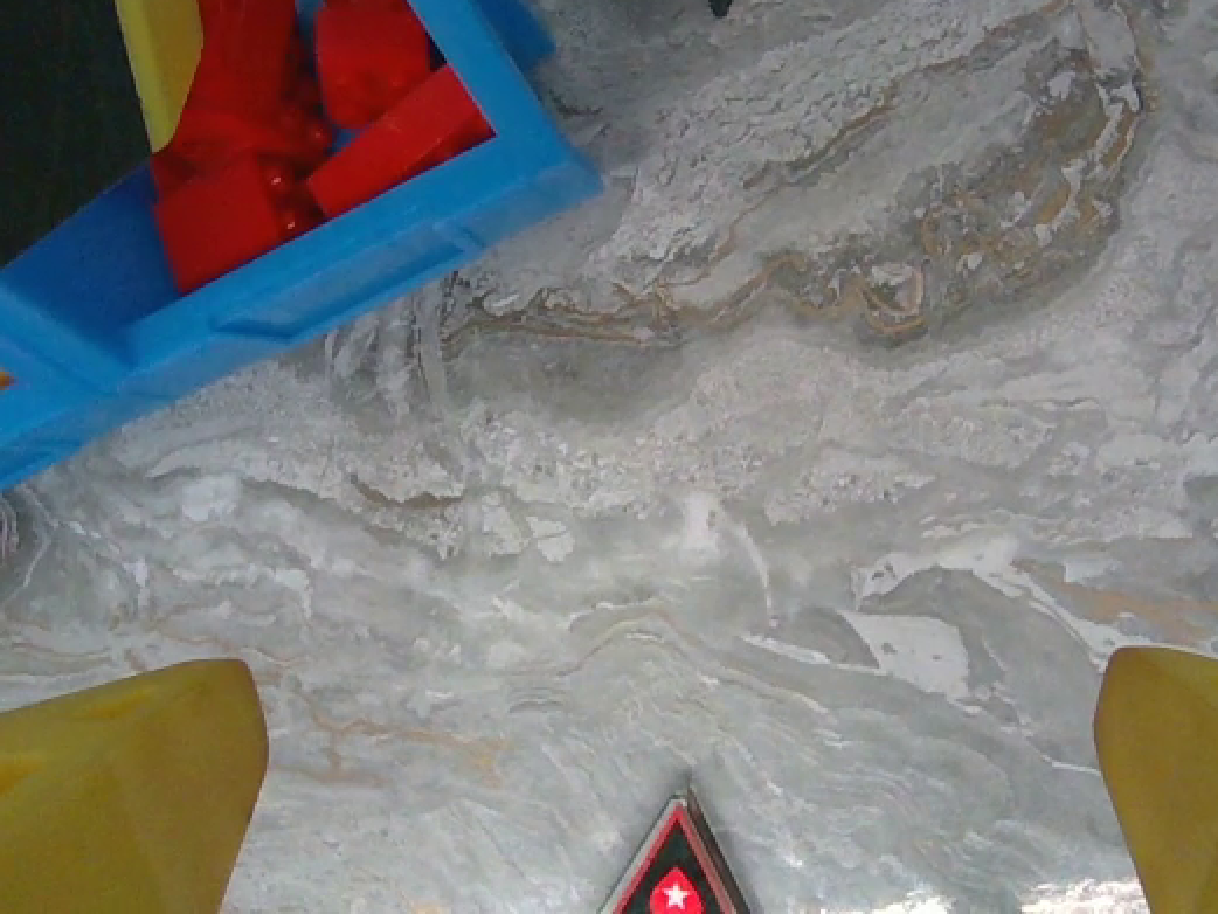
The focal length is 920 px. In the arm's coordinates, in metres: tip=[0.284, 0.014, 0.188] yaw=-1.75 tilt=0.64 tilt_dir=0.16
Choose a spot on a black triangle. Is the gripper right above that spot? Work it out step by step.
Black triangle: at (676, 873)
Spot straight below the gripper: (828, 570)
Gap right in the picture ≈ -0.045 m
Gap up in the picture ≈ -0.082 m
Picture right, in the arm's axes = (cos(yaw), sin(yaw)) = (cos(-1.75), sin(-1.75)) = (-0.178, -0.984)
Picture up, in the arm's axes = (-sin(yaw), cos(yaw)) = (0.984, -0.178)
Move = gap right × picture right + gap up × picture up = -0.045 × (-0.178, -0.984) + (-0.082) × (0.984, -0.178) = (-0.073, 0.059) m
Goal = tip + move = (0.284, 0.014) + (-0.073, 0.059) = (0.211, 0.073) m
Distance to move = √((-0.073)² + 0.059²) = 0.094 m
Lined up (within 0.02 m)? 0.094 ≥ 0.02, so no
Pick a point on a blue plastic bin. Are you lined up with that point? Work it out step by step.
Blue plastic bin: at (85, 319)
Spot straight below the gripper: (828, 570)
Gap right in the picture ≈ -0.188 m
Gap up in the picture ≈ 0.072 m
Picture right, in the arm's axes = (cos(yaw), sin(yaw)) = (cos(-1.75), sin(-1.75)) = (-0.178, -0.984)
Picture up, in the arm's axes = (-sin(yaw), cos(yaw)) = (0.984, -0.178)
Move = gap right × picture right + gap up × picture up = -0.188 × (-0.178, -0.984) + 0.072 × (0.984, -0.178) = (0.104, 0.172) m
Goal = tip + move = (0.284, 0.014) + (0.104, 0.172) = (0.388, 0.186) m
Distance to move = √(0.104² + 0.172²) = 0.201 m
Lined up (within 0.02 m)? 0.201 ≥ 0.02, so no
